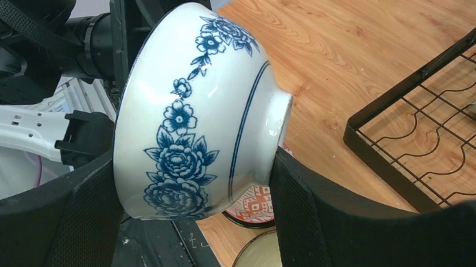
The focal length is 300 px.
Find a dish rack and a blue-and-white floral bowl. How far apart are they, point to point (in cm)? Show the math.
Dish rack: at (429, 146), depth ~ 43.2 cm
Blue-and-white floral bowl: at (204, 110), depth ~ 10.8 cm
Offset in the image plane ~ 32.8 cm
Depth offset = 43.2 - 10.8 = 32.4 cm
Straight-line distance = sqrt(offset in the image plane**2 + depth offset**2) = sqrt(32.8**2 + 32.4**2) = 46.1 cm
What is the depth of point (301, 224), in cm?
9.2
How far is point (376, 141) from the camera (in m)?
0.451
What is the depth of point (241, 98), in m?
0.113
